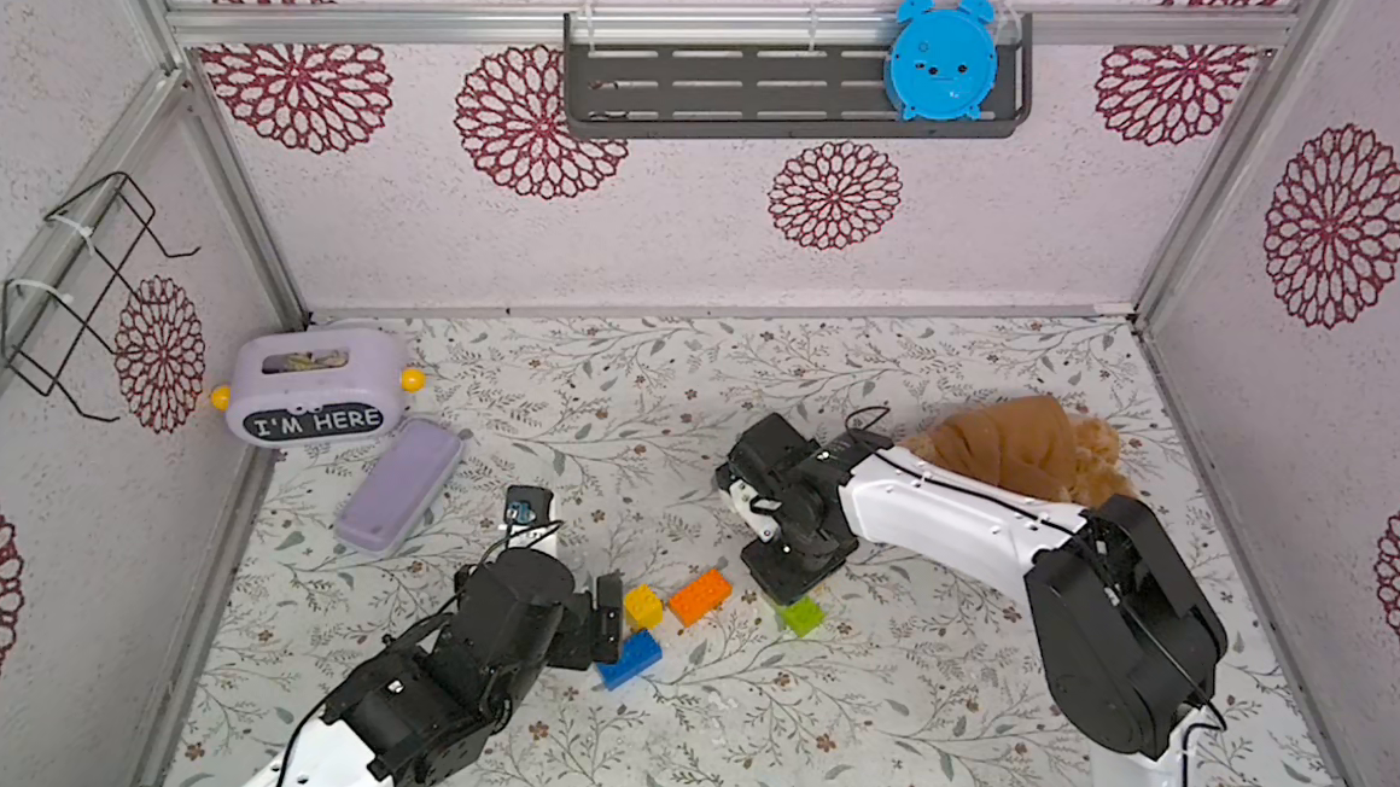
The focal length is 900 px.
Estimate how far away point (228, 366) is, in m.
1.07
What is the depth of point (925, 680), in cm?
91.6
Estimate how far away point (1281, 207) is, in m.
1.02
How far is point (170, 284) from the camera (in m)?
0.99
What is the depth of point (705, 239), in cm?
120.1
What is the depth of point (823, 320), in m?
1.24
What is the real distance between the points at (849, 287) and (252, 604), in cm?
84.6
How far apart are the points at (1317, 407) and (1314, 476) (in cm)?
7.5
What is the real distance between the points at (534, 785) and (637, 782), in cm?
9.8
